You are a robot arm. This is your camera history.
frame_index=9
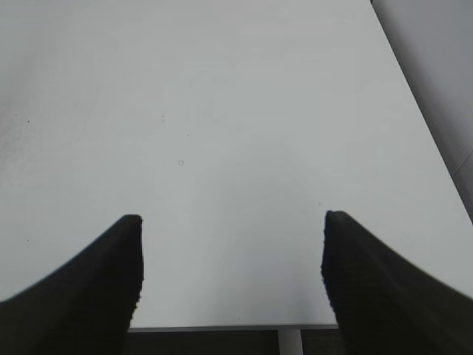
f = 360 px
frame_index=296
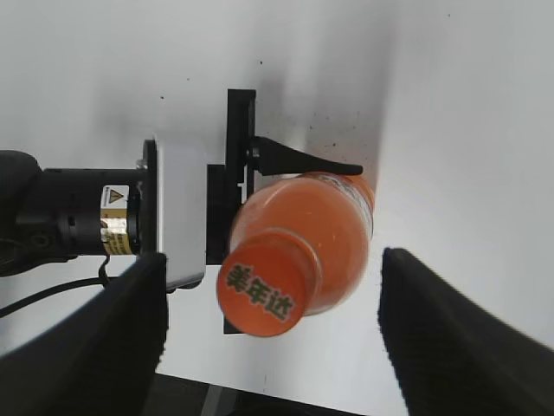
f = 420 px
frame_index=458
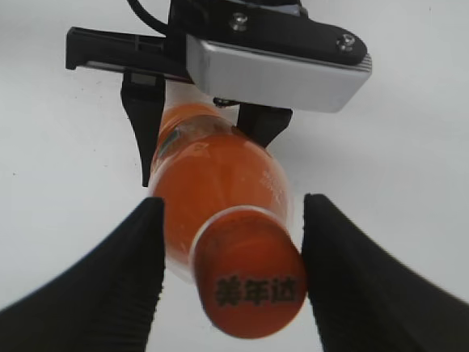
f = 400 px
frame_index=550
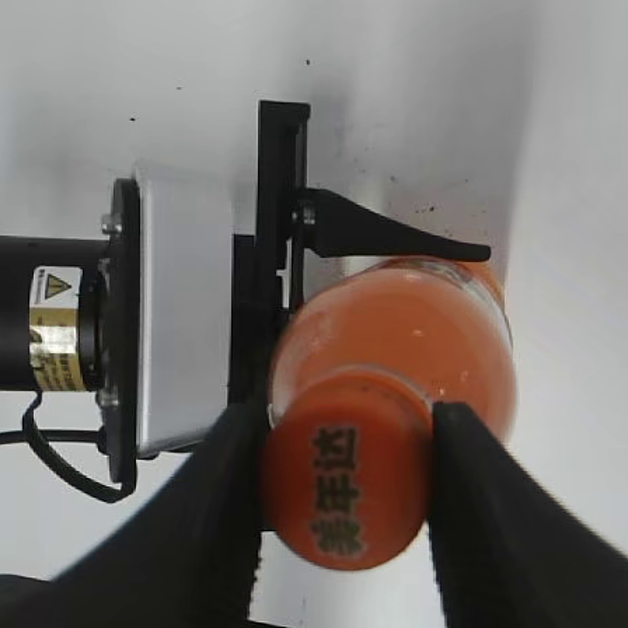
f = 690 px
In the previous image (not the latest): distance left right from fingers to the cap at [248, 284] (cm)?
Right: 0.3 cm.

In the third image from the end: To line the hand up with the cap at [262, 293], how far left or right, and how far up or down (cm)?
Left: 0.4 cm and down: 0.5 cm.

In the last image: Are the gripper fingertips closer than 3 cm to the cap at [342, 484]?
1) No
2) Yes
2) Yes

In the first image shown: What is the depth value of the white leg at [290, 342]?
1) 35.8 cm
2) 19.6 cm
1) 35.8 cm

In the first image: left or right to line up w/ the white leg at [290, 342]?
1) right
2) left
1) right

